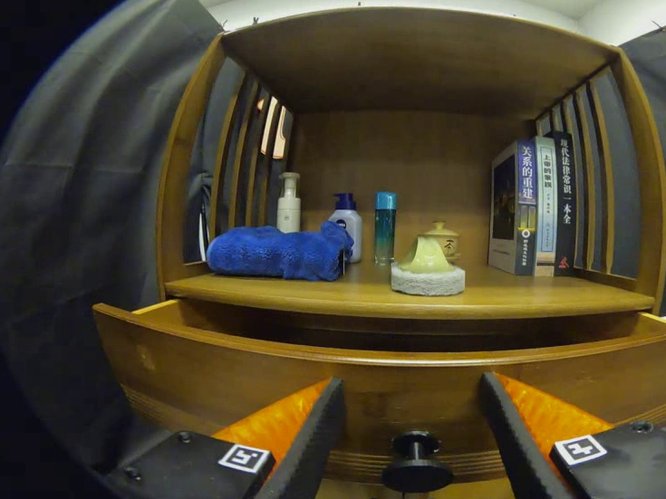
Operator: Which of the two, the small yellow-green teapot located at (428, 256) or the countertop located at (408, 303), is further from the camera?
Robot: the small yellow-green teapot
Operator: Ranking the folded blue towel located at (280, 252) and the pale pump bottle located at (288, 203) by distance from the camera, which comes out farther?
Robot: the pale pump bottle
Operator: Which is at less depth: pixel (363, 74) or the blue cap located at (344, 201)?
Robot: pixel (363, 74)
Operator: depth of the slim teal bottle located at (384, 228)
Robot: 548 millimetres
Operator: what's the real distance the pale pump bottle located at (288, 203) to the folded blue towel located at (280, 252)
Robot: 248 millimetres
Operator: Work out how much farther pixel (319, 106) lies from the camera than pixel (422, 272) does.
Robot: 319 millimetres
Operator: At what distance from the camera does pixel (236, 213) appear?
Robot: 480 millimetres
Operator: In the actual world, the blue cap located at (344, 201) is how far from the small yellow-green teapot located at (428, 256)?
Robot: 310 millimetres
